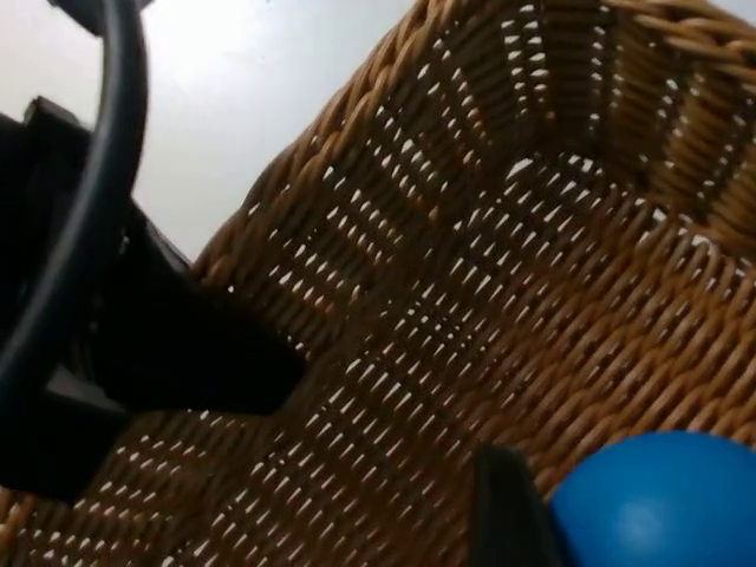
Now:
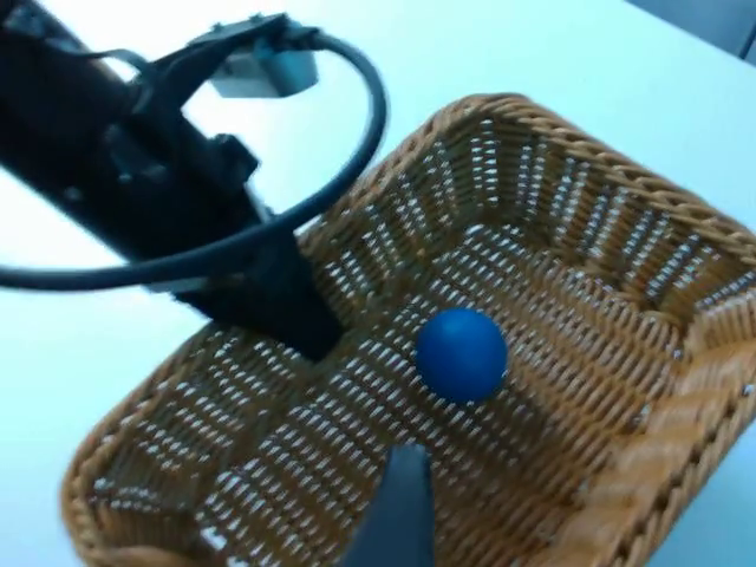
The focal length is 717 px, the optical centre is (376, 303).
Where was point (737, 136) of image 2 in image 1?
out of view
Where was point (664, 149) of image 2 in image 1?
out of view
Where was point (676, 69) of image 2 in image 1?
out of view
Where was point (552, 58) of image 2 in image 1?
out of view
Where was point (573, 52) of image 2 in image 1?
out of view
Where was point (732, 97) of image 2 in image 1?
out of view
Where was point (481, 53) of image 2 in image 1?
out of view
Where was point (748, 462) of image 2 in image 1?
out of view
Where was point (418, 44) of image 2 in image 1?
out of view
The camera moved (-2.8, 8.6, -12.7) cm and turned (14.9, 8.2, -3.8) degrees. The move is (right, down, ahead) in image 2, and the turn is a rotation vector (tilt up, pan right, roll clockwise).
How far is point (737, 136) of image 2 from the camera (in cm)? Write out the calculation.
In image 1: out of view, so can't triangulate
Depth ≈ 53.8 cm
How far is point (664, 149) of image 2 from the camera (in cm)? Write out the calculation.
In image 1: out of view, so can't triangulate
Depth ≈ 53.6 cm
